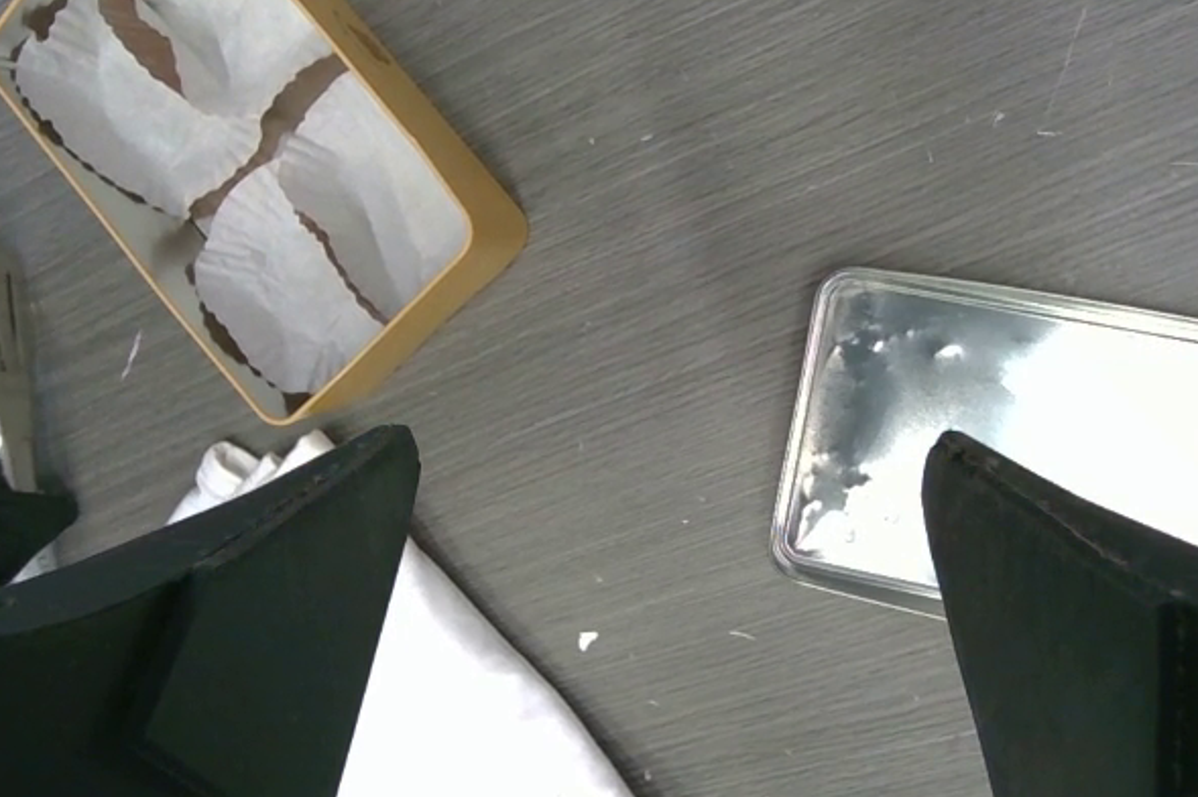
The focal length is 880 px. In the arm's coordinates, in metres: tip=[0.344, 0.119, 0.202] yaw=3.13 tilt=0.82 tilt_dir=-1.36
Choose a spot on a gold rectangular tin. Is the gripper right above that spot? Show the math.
Gold rectangular tin: at (432, 149)
Spot straight below the gripper: (783, 353)
Error right in the image: about -0.118 m
Error up in the image: about 0.073 m
Image right, in the arm's axes = (cos(yaw), sin(yaw)) = (cos(3.13), sin(3.13)) = (-1.000, 0.012)
Image up, in the arm's axes = (-sin(yaw), cos(yaw)) = (-0.012, -1.000)
Move = error right * image right + error up * image up = -0.118 * (-1.000, 0.012) + 0.073 * (-0.012, -1.000) = (0.117, -0.074) m
Target = tip + move = (0.344, 0.119) + (0.117, -0.074) = (0.461, 0.045) m
Distance to move = sqrt(0.117^2 + (-0.074)^2) = 0.138 m
Lined up (within 0.02 m)? 0.138 >= 0.02, so no
